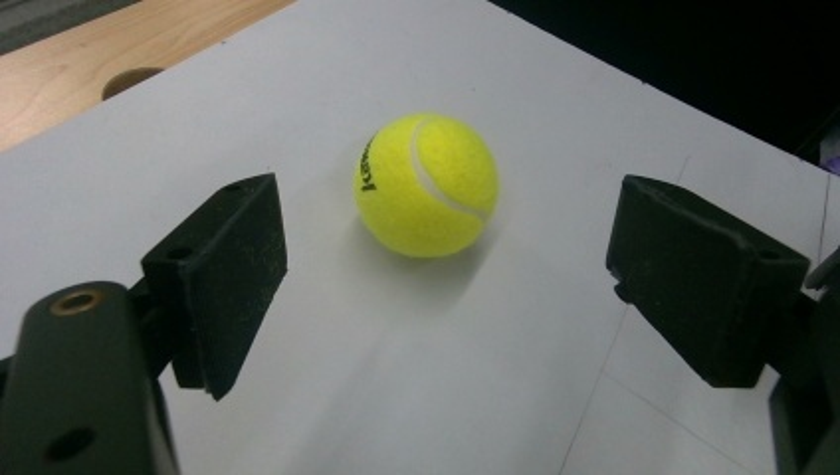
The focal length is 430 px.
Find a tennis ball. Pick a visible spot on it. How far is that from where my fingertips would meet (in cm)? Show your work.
Where the fingertips would meet: pixel (438, 218), depth ≈ 10.8 cm
Tennis ball: pixel (426, 179), depth ≈ 17.2 cm
Ahead = object depth - fingertip depth = 17.2 - 10.8 = 6.4 cm
Right of the fingertips ≈ -0.2 cm
Down from the fingertips ≈ -1.9 cm
Total distance = √(ahead² + right² + down²) = √(6.4² + (-0.2)² + (-1.9)²) = 6.7 cm
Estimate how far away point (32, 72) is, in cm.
27.5
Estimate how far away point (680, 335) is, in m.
0.08
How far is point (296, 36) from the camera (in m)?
0.31
